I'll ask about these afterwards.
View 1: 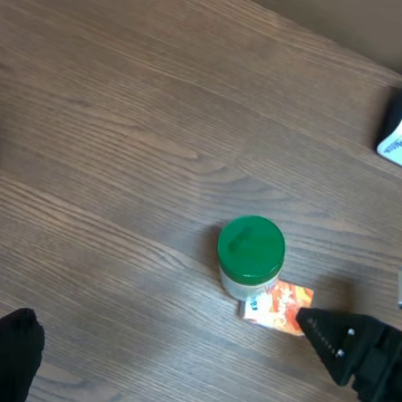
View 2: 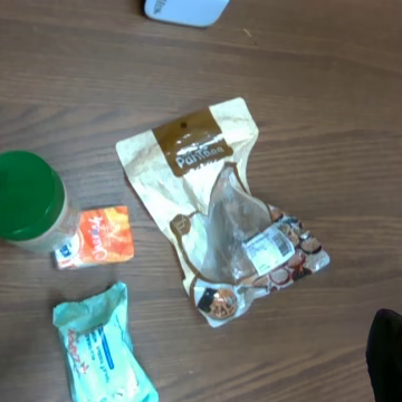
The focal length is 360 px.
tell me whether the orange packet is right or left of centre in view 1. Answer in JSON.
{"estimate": "right"}
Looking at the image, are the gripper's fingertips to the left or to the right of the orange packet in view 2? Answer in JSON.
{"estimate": "right"}
